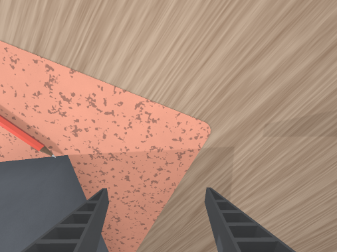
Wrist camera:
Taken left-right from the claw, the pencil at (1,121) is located 15.3 cm left.
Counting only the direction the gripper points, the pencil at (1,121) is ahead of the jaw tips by 6.3 cm.
